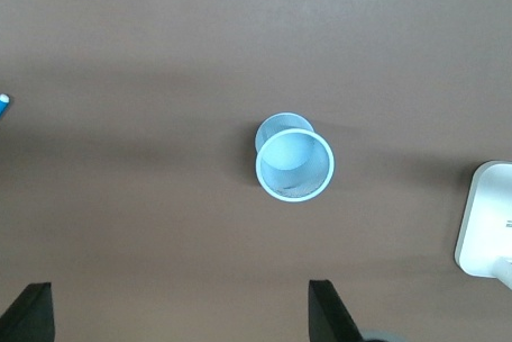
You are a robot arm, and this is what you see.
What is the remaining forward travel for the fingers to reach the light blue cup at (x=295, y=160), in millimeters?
422 millimeters

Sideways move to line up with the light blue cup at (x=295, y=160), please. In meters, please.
right by 0.130 meters

